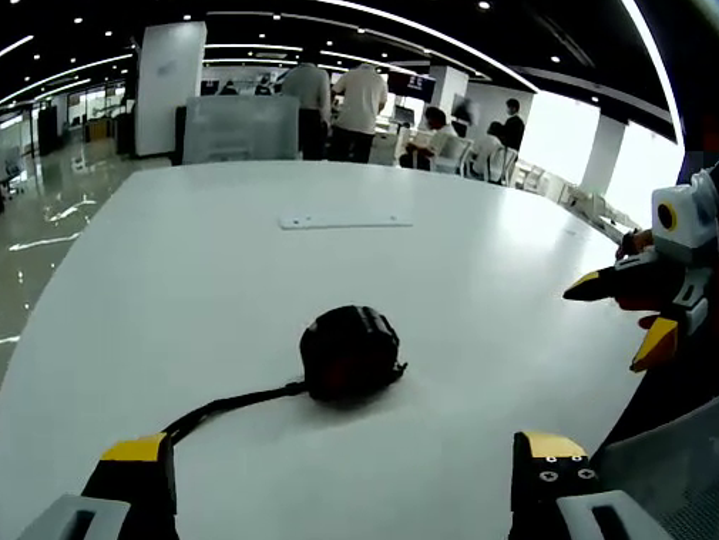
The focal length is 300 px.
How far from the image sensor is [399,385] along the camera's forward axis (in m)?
0.30

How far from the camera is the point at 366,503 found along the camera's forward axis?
0.18m

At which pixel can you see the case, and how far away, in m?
[349,354], 0.246 m

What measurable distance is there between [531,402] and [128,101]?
6.01m

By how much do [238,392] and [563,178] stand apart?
6.02m

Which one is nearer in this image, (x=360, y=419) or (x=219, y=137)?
(x=360, y=419)

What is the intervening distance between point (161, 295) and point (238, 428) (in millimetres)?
222

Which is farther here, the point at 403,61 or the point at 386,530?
the point at 403,61

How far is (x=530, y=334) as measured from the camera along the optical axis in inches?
16.25

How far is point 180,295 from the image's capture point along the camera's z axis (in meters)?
0.35

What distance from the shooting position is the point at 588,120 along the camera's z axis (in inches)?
154.71

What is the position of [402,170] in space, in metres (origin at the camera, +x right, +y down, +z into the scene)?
(0.177, -0.417, 1.211)

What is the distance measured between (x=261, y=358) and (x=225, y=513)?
0.540 ft

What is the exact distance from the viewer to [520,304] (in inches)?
18.95

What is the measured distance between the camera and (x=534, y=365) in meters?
0.35

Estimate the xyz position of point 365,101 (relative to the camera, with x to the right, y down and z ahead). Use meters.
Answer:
(0.065, -1.817, 2.916)

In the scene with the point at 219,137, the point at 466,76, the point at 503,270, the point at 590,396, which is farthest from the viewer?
the point at 466,76

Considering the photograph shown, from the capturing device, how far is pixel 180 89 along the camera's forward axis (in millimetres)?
3513
